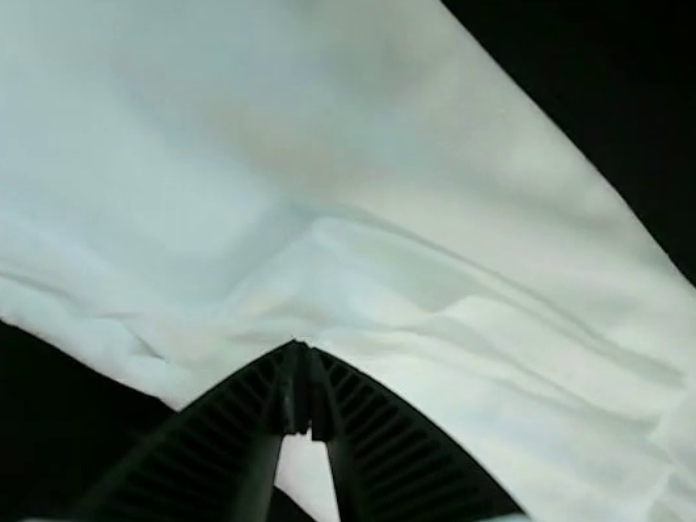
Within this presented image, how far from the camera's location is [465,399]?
0.571ft

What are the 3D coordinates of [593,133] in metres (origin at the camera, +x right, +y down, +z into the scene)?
(0.065, -0.034, 0.157)

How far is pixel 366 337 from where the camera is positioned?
16.5cm

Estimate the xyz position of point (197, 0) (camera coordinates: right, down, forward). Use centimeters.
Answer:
(-3.8, -6.5, 15.0)

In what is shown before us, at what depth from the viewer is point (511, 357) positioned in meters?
0.169

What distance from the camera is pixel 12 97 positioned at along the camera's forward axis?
0.159 metres

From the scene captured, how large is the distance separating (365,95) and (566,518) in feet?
0.471

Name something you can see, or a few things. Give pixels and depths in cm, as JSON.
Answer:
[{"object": "white shirt", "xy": [308, 131], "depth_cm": 15.7}]

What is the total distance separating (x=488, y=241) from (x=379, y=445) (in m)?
0.082

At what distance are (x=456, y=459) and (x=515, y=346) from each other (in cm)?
8.0

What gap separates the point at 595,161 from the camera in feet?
0.522

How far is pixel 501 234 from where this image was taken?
0.537 feet

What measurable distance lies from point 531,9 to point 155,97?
9.8 centimetres

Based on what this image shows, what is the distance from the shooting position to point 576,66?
15.2 cm

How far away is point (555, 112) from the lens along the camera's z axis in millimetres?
156
